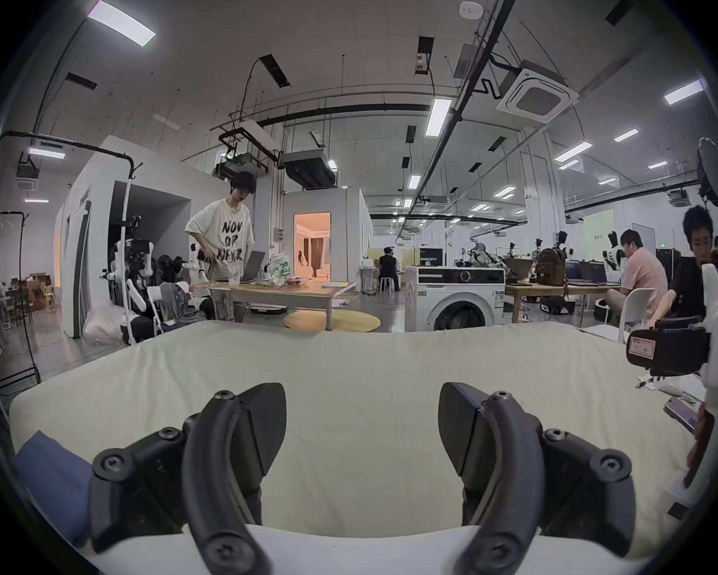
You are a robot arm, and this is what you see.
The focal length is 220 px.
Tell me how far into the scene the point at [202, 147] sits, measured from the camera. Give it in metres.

4.220 m or so.

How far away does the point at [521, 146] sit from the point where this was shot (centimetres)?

That's 423.0 cm.

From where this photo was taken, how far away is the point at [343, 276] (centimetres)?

Roughly 633.6 cm from the viewpoint.

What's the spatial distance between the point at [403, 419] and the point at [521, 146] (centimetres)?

About 722.2 cm, straight-line.

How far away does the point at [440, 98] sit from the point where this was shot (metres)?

Roughly 2.410 m.

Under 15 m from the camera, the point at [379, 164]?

yes

